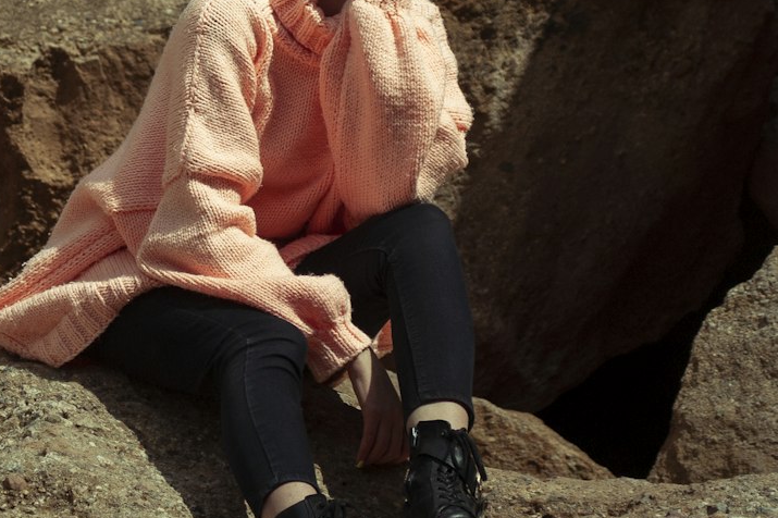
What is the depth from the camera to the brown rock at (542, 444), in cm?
349.0
